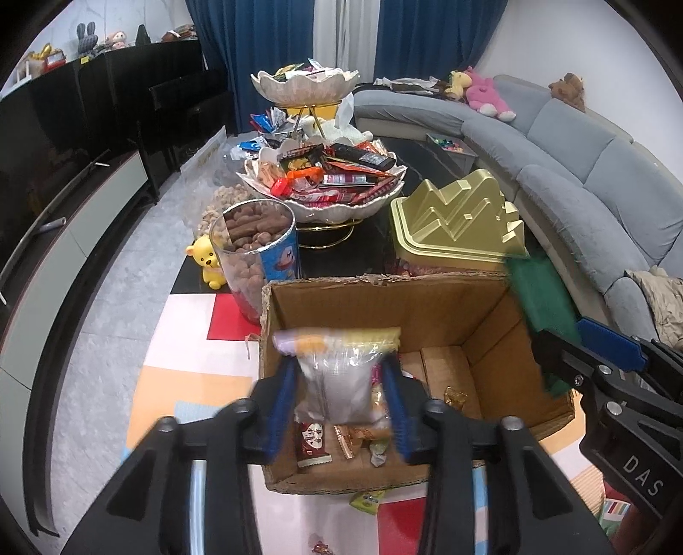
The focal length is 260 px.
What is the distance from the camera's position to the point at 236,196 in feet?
1.344

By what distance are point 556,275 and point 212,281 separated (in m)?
0.412

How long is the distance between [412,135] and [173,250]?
5.274 ft

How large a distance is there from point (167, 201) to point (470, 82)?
2584mm

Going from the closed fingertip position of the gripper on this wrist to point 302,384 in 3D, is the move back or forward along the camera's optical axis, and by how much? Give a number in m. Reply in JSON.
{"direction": "back", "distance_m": 0.034}

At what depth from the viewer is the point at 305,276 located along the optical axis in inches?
15.99

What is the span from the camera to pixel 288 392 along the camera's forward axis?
0.086 meters

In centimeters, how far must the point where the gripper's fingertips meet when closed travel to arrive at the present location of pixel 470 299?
16.9

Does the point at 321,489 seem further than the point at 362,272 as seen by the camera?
No

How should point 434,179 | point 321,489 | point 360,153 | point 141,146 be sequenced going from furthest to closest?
point 141,146
point 434,179
point 360,153
point 321,489

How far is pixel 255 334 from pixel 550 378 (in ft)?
1.071

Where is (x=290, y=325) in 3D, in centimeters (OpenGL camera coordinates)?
(-4.4, -3.2, -23.8)

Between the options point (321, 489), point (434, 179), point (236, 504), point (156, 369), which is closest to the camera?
point (236, 504)

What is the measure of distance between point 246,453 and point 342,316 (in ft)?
0.583

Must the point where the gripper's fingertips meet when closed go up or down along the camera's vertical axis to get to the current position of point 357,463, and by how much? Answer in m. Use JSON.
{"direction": "down", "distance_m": 0.145}

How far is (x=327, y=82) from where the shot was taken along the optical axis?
0.313 meters

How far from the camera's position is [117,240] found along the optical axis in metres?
1.022

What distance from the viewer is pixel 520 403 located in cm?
20.0

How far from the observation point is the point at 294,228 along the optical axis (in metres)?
0.267

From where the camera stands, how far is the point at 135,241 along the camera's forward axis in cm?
108.5

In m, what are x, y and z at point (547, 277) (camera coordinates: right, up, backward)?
(0.108, 0.007, -0.104)

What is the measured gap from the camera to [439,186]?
61.1 centimetres

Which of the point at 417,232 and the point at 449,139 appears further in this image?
the point at 449,139

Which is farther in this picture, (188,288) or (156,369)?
(188,288)

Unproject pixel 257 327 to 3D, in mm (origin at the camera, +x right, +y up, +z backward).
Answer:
(-111, -51, -345)

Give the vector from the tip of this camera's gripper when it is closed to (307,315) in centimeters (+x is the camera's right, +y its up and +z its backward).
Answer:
(-2.7, 1.3, -9.8)

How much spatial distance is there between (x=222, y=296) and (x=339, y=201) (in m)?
0.227
